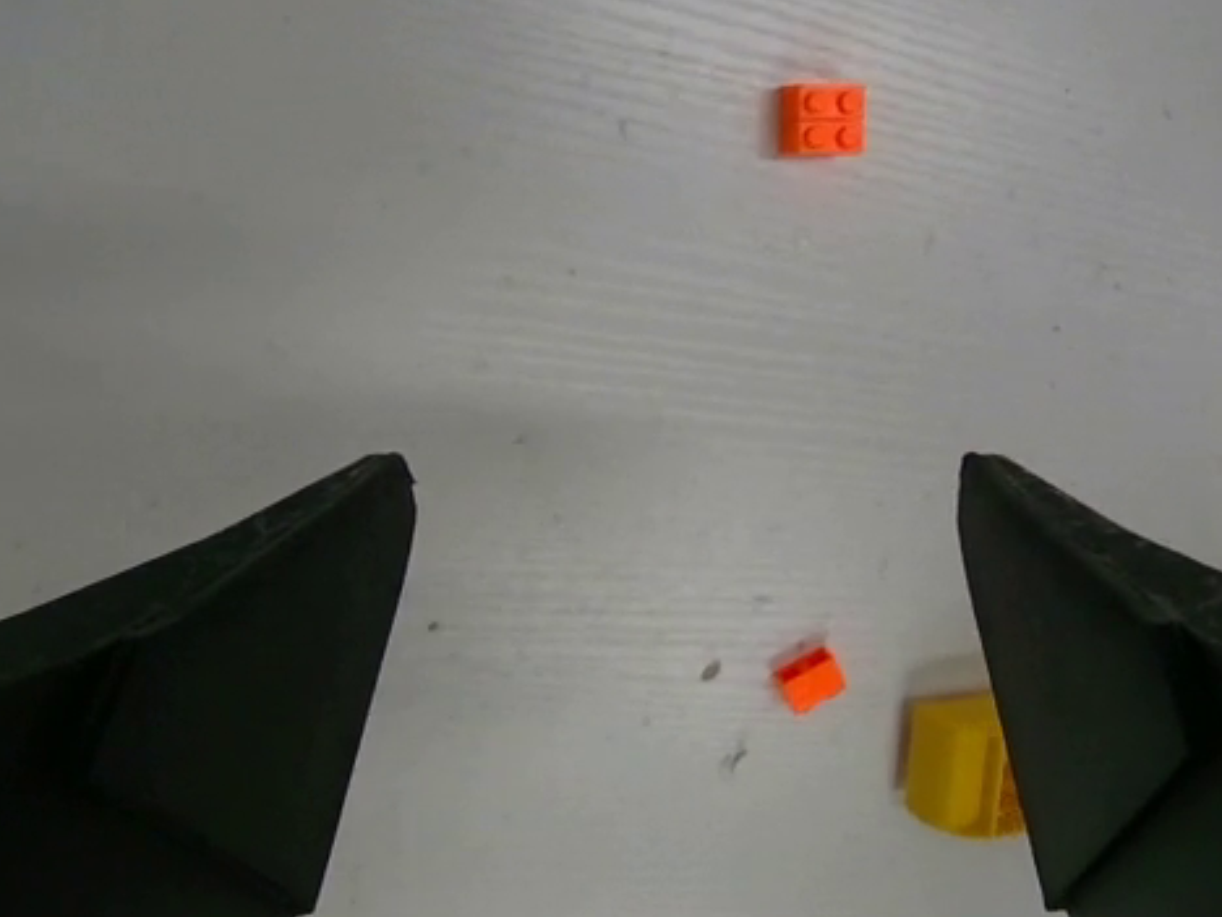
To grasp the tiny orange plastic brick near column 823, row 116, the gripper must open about eighteen millimetres.
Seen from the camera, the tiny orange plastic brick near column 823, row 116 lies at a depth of two hundred twenty-eight millimetres.
